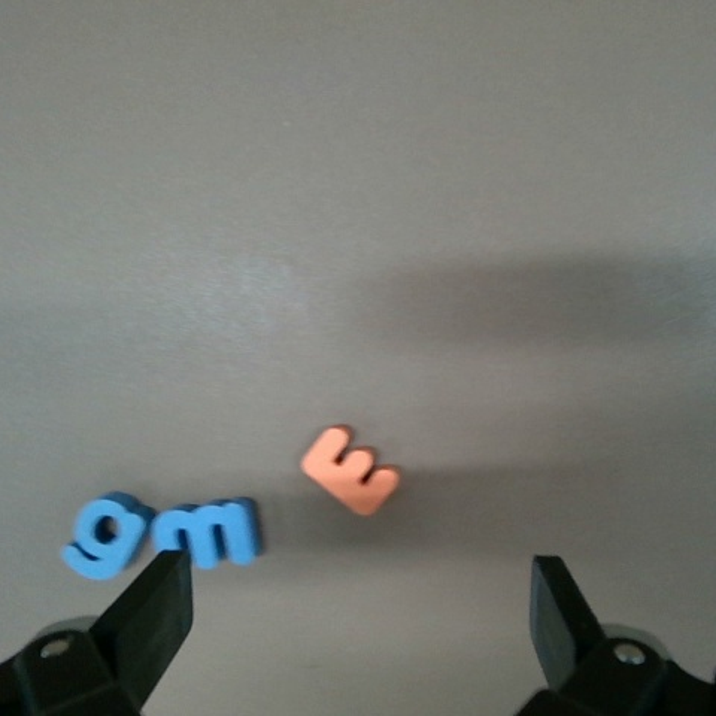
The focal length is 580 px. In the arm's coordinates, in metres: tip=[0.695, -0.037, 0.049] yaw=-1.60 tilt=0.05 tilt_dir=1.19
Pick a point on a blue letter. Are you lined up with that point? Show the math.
Blue letter: at (114, 521)
Where the gripper would land: (378, 520)
Gap right in the picture ≈ -0.103 m
Gap up in the picture ≈ 0.000 m
Picture right, in the arm's axes = (cos(yaw), sin(yaw)) = (cos(-1.60), sin(-1.60)) = (-0.029, -1.000)
Picture up, in the arm's axes = (-sin(yaw), cos(yaw)) = (1.000, -0.029)
Move = gap right × picture right + gap up × picture up = -0.103 × (-0.029, -1.000) + 0.000 × (1.000, -0.029) = (0.003, 0.103) m
New position = tip + move = (0.695, -0.037) + (0.003, 0.103) = (0.698, 0.066) m
Distance to move = √(0.003² + 0.103²) = 0.103 m
Lined up (within 0.02 m)? 0.103 ≥ 0.02, so no
